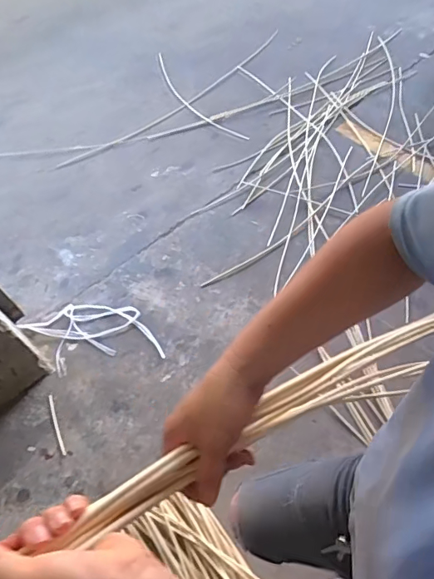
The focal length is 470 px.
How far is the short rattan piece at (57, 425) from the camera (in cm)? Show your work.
Edge pixels: (48, 394), (64, 456)
Physical size ~ 20.7 cm
Apparent size = sqrt((64 - 48)**2 + (456 - 394)**2) = 64 px
Depth = focal length * physical size / apparent size = 470 * 20.7 / 64 = 152.0 cm
